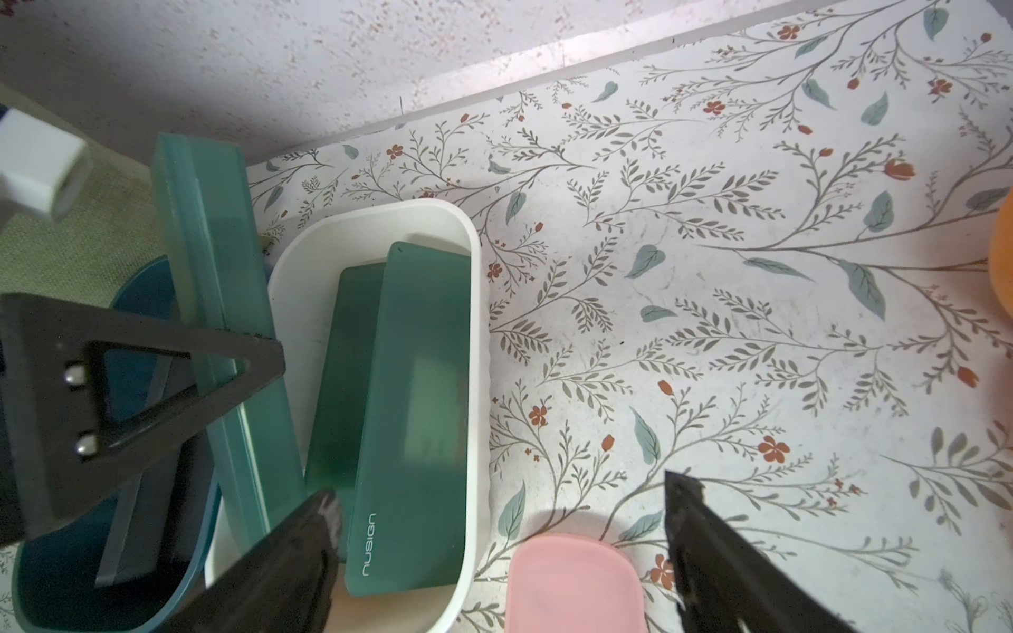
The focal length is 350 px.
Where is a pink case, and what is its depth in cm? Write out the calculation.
Position in the image: (575, 590)
Edges: (507, 583), (639, 583)
Size in the image = 639 - 507 = 132 px
True size ≈ 7.5 cm
Distance from the camera = focal length · true size / size in the image = 350 · 7.5 / 132 = 19.9 cm
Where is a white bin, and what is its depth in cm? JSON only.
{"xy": [346, 240], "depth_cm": 27.9}
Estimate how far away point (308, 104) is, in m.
0.417
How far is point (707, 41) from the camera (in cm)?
32.3
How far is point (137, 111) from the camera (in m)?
0.407
